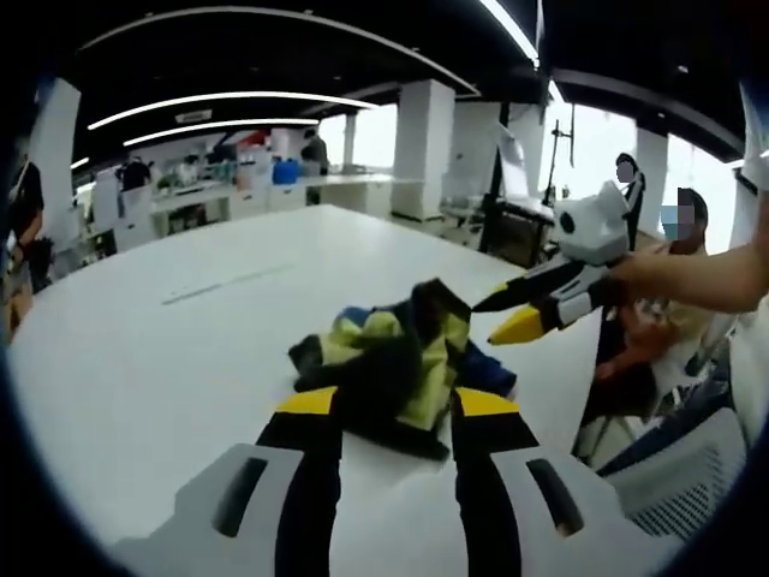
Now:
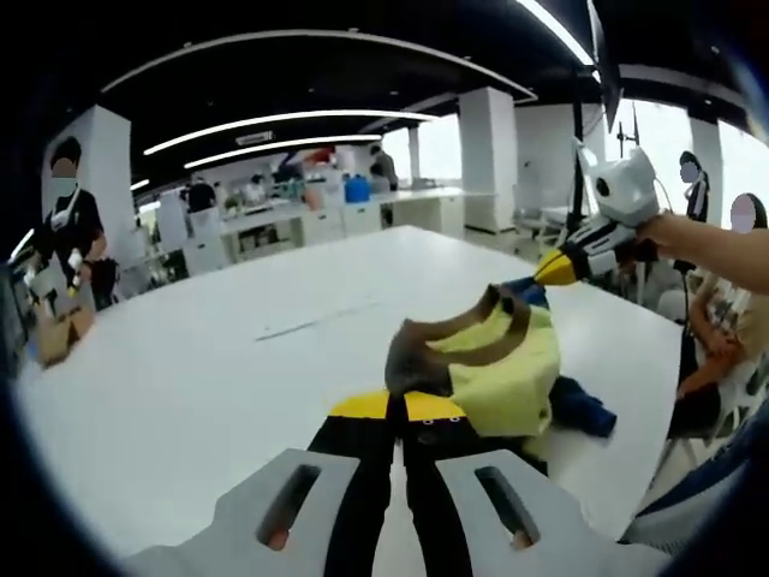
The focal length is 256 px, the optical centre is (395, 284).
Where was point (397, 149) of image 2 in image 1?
[332, 135]
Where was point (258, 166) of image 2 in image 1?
[194, 146]
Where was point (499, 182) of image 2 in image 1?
[429, 171]
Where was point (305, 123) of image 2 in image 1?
[246, 103]
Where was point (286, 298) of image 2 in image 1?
[199, 266]
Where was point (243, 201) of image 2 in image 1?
[175, 182]
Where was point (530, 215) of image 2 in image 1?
[457, 204]
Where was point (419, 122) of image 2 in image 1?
[359, 109]
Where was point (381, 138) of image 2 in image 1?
[318, 123]
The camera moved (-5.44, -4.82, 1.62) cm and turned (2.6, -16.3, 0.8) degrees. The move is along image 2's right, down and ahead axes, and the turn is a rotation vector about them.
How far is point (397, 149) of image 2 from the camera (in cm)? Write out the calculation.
In image 1: (332, 135)
Lens distortion: too large to triangulate
Depth ≈ 563.4 cm
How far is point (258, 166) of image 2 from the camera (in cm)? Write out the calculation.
In image 1: (194, 146)
Lens distortion: too large to triangulate
Depth ≈ 488.2 cm
